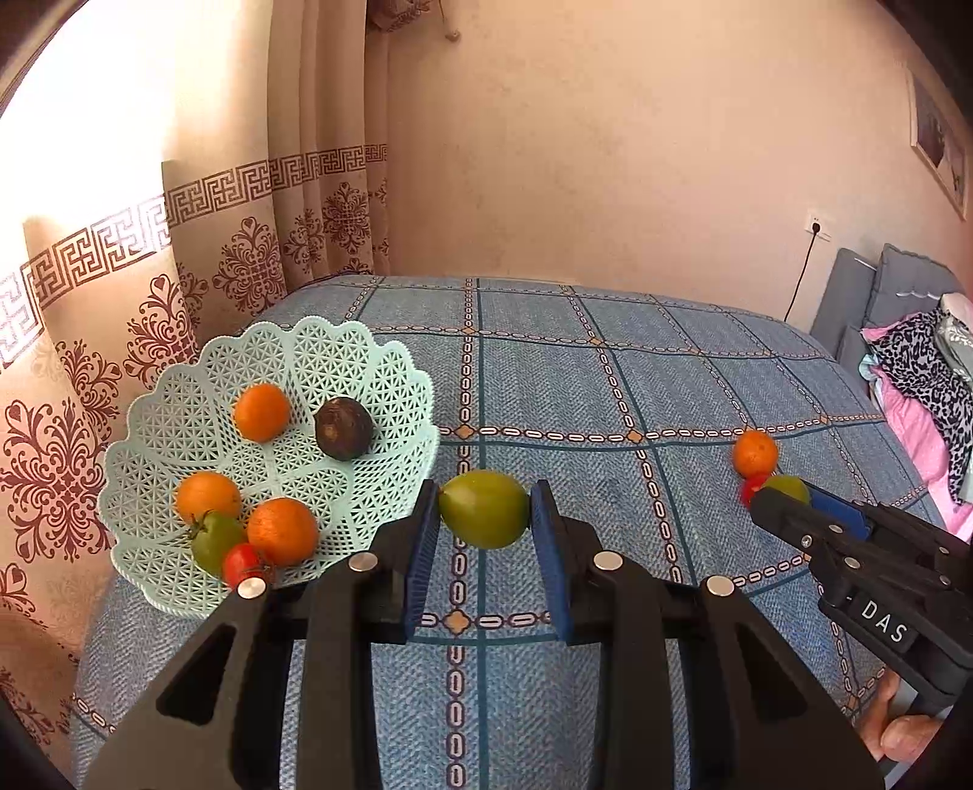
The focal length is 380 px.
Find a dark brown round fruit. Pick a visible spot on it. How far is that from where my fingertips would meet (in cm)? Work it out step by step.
Where the fingertips would meet: at (481, 496), depth ≈ 13.1 cm
Dark brown round fruit: at (344, 428), depth ≈ 20.9 cm
Forward = object depth - fingertip depth = 20.9 - 13.1 = 7.8 cm
Right of the fingertips ≈ -8.1 cm
Down from the fingertips ≈ -1.7 cm
Straight-line distance = √(forward² + right² + down²) = √(7.8² + (-8.1)² + (-1.7)²) = 11.4 cm
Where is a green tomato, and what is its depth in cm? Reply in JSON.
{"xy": [213, 539], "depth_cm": 13.6}
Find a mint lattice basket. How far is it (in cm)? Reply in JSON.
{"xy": [341, 346], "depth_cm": 25.2}
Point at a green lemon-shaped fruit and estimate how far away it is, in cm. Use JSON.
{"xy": [483, 510], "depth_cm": 11.5}
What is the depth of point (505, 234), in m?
1.013
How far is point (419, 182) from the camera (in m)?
0.909
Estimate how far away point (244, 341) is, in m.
0.239
